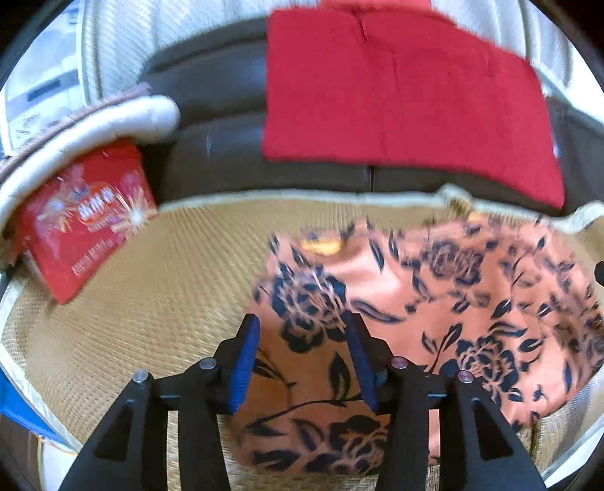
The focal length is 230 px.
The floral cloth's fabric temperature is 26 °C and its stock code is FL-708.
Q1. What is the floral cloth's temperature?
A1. The floral cloth's temperature is 26 °C.

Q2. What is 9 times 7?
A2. 9 times 7 is 63.

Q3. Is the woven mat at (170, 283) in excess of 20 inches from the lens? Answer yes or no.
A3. no

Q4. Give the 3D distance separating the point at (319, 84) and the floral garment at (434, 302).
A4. 17.1 inches

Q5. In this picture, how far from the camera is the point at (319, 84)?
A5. 14.3 inches

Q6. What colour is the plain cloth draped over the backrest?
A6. Red

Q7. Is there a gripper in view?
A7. Yes, a two-fingered gripper is visible at the bottom.

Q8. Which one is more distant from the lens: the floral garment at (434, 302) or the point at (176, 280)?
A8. the point at (176, 280)

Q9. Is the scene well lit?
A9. Yes, the scene is brightly and fairly evenly lit.

